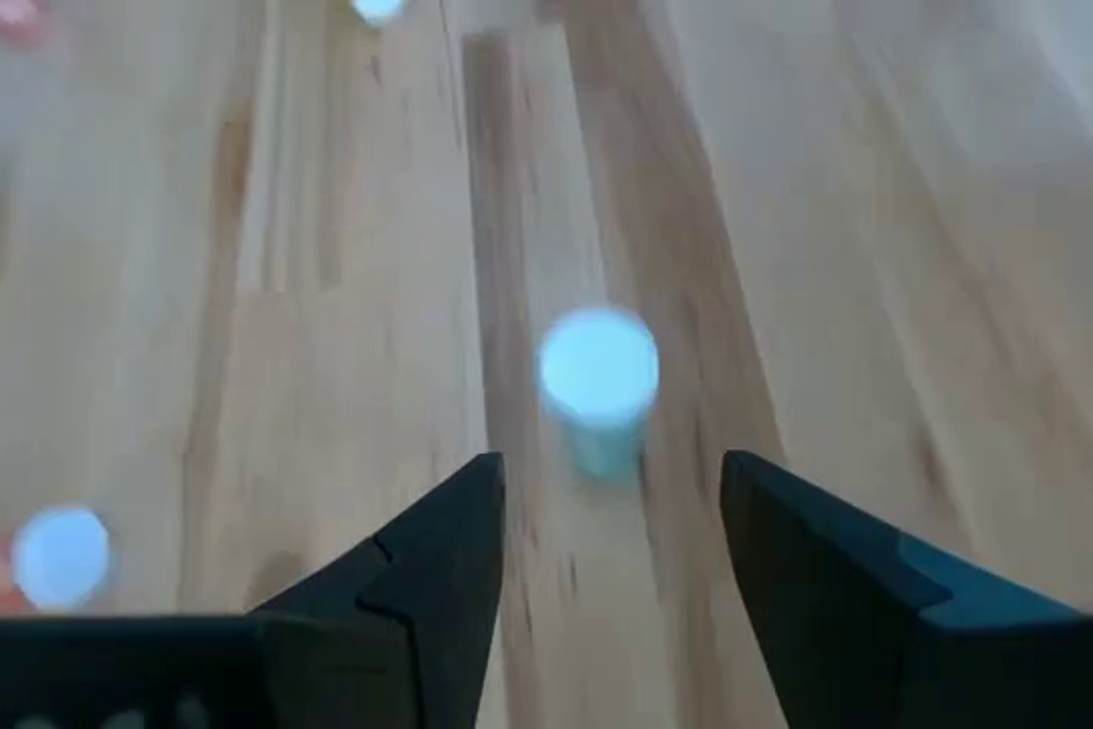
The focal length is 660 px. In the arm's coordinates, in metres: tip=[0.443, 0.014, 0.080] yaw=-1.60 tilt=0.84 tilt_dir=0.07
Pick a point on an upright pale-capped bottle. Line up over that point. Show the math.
Upright pale-capped bottle: at (602, 385)
Spot straight below the gripper: (629, 569)
Gap right in the picture ≈ -0.005 m
Gap up in the picture ≈ 0.027 m
Picture right, in the arm's axes = (cos(yaw), sin(yaw)) = (cos(-1.60), sin(-1.60)) = (-0.029, -1.000)
Picture up, in the arm's axes = (-sin(yaw), cos(yaw)) = (1.000, -0.029)
Move = gap right * picture right + gap up * picture up = -0.005 * (-0.029, -1.000) + 0.027 * (1.000, -0.029) = (0.027, 0.004) m
Target = tip + move = (0.443, 0.014) + (0.027, 0.004) = (0.470, 0.018) m
Length of the move = sqrt(0.027^2 + 0.004^2) = 0.027 m
Lined up to begin with (within 0.02 m)? 0.027 >= 0.02, so no
